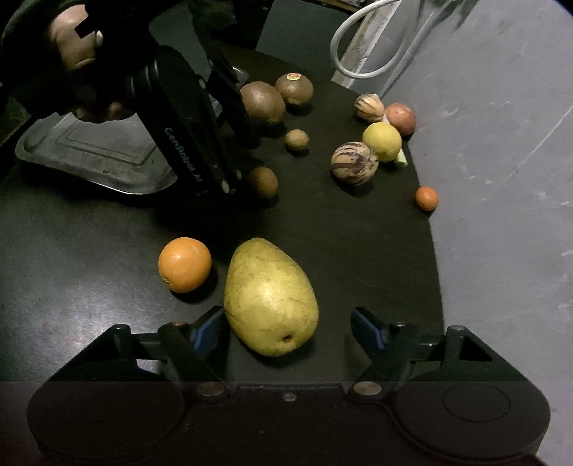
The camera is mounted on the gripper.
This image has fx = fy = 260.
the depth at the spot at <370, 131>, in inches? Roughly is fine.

13 in

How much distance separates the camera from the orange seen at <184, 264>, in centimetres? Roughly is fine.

15 cm

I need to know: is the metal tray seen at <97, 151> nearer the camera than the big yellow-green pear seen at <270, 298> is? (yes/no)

No

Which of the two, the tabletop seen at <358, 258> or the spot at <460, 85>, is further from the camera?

The spot at <460, 85>

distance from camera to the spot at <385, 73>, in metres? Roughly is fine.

0.65 m

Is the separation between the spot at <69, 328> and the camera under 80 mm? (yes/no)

No

